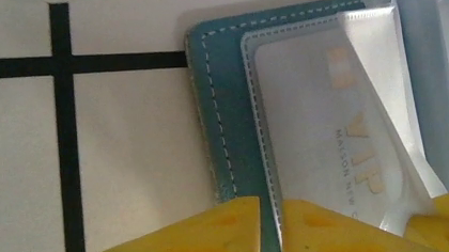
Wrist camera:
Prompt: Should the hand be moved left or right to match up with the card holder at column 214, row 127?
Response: Left

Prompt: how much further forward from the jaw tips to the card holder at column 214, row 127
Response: 0.016 meters

